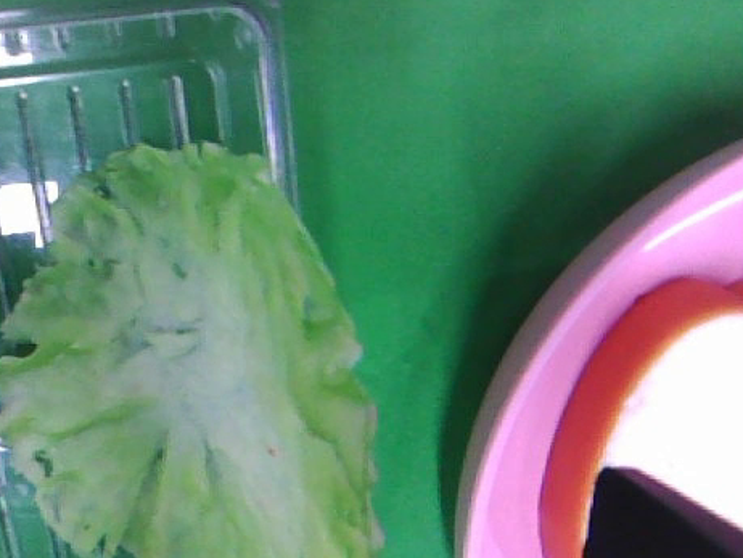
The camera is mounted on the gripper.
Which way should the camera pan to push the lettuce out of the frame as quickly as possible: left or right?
right
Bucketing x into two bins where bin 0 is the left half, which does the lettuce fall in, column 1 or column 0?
column 0
